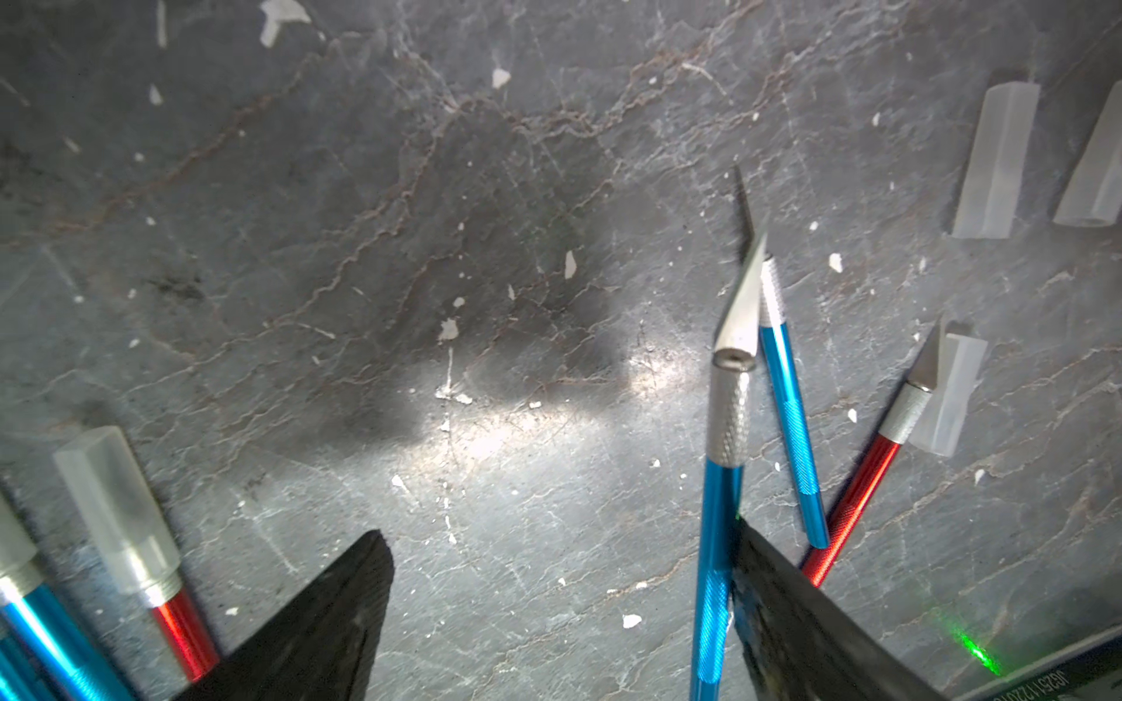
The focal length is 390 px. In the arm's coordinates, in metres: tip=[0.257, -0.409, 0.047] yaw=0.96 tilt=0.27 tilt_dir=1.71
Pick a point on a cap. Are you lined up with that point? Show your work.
Cap: pixel (95, 461)
Going straight down, the gripper lands at: (540, 474)
Gap right in the image ≈ -0.110 m
Gap up in the image ≈ 0.022 m
Image right, in the arm's axes = (cos(yaw), sin(yaw)) = (cos(0.96), sin(0.96)) = (0.574, 0.819)
Image up, in the arm's axes = (-sin(yaw), cos(yaw)) = (-0.819, 0.574)
Move = gap right × image right + gap up × image up = -0.110 × (0.574, 0.819) + 0.022 × (-0.819, 0.574) = (-0.081, -0.077) m
Goal = tip + move = (0.257, -0.409) + (-0.081, -0.077) = (0.176, -0.486) m
Distance to move = √((-0.081)² + (-0.077)²) = 0.112 m
Lined up (within 0.02 m)? 0.112 ≥ 0.02, so no
